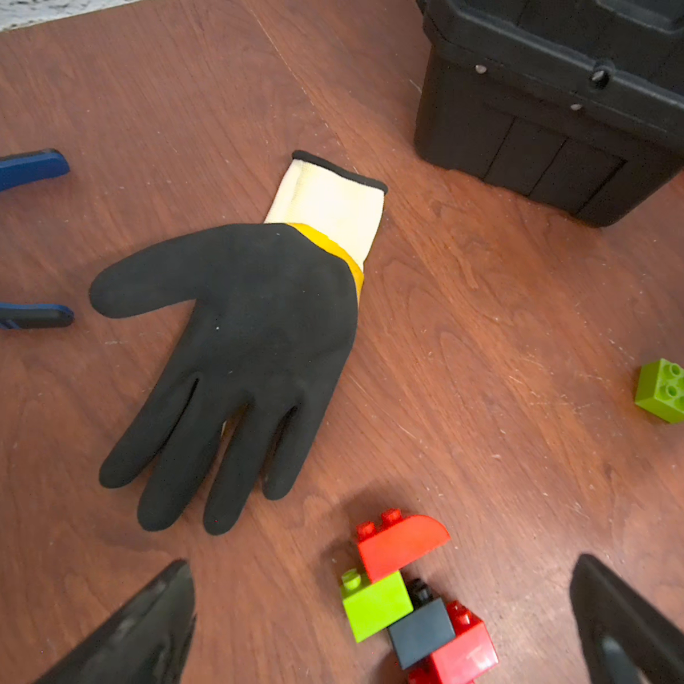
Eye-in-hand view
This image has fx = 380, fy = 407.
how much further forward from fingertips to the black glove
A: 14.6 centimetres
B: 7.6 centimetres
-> A: 14.6 centimetres
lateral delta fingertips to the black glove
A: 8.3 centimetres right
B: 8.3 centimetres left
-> B: 8.3 centimetres left
